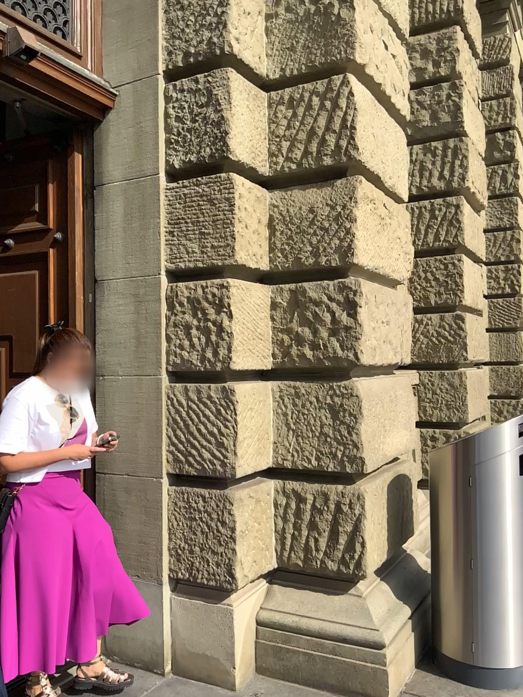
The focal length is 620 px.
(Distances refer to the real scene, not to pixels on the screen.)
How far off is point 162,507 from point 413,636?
145 centimetres

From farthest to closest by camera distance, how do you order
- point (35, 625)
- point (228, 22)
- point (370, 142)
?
point (370, 142) > point (228, 22) > point (35, 625)

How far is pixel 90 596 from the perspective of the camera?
8.83 ft

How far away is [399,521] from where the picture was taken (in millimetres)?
3459

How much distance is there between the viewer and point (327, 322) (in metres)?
3.08

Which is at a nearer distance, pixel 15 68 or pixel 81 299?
pixel 15 68

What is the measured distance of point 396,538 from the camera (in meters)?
3.43

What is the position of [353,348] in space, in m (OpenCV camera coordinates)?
(0.45, 0.00, 3.01)

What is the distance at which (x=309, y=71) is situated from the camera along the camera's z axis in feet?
10.3

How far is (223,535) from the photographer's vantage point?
9.55ft

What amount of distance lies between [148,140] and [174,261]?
65 centimetres

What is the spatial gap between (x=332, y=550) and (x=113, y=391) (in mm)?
1372

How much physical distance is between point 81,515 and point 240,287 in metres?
1.26

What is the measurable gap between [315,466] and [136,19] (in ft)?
8.10

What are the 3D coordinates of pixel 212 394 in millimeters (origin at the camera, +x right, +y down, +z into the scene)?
(-239, 220, 2977)

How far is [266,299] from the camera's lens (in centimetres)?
306

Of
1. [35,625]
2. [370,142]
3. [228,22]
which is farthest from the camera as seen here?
[370,142]

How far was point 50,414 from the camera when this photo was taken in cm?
265

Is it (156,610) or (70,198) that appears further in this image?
(70,198)

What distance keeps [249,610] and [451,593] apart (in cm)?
98

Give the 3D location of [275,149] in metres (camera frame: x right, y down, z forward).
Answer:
(0.07, -1.03, 3.16)

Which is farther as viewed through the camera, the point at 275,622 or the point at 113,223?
the point at 113,223

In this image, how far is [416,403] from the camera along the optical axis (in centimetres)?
366
